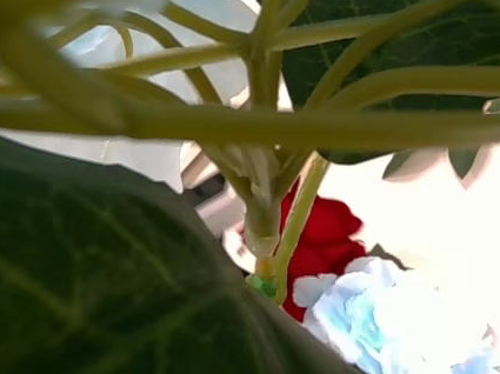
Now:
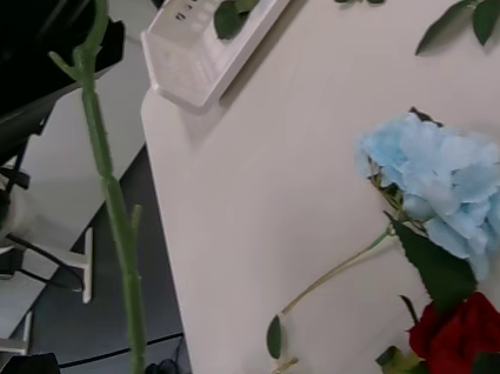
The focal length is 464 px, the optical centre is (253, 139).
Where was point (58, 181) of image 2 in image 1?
out of view
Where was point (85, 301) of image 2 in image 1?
out of view
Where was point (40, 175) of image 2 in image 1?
out of view
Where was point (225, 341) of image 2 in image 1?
out of view
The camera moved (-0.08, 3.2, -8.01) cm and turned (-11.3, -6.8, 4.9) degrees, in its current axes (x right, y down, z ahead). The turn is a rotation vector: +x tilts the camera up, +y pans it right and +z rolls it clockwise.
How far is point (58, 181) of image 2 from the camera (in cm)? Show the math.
In image 1: out of view, so can't triangulate
Estimated depth ≈ 310.3 cm
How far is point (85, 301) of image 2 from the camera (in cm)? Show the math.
In image 1: out of view, so can't triangulate
Estimated depth ≈ 301.5 cm
